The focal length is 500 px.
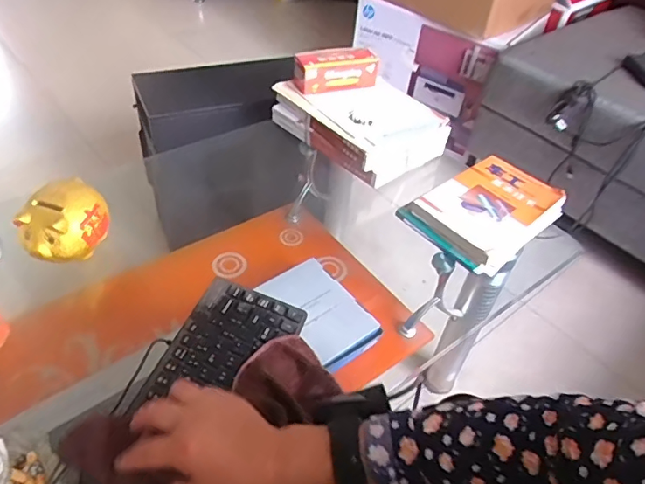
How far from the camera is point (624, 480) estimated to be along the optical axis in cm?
28.7

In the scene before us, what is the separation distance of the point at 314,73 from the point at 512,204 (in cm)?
43.7

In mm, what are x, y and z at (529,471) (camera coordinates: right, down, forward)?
(142, 157, 342)

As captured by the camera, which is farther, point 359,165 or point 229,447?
point 359,165

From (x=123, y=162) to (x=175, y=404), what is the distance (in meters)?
1.423

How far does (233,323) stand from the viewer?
1.947ft

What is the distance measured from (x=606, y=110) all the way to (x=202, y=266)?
110.3 cm

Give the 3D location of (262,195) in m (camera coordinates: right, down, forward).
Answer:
(-0.136, -0.106, 1.130)

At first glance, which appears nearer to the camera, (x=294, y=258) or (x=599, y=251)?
(x=294, y=258)

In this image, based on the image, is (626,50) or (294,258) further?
(626,50)

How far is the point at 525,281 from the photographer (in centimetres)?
131.3

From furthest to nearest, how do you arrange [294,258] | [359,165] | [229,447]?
[294,258] → [359,165] → [229,447]

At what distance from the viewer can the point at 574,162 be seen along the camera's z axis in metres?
1.349

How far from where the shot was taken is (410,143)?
0.879 meters

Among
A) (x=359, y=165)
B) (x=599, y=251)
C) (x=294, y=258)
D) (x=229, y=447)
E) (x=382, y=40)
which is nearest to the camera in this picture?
(x=229, y=447)

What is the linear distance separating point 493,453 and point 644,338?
1277mm

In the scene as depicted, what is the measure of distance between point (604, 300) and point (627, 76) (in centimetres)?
59.5

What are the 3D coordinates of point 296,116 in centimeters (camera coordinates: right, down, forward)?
(-4.8, -23.4, 93.2)

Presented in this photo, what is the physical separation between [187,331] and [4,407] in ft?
1.161

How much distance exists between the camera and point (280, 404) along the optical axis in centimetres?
51.4

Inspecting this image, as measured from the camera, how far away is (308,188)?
1.009 metres

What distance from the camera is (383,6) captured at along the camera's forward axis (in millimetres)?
1745

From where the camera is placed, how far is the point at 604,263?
1348 millimetres
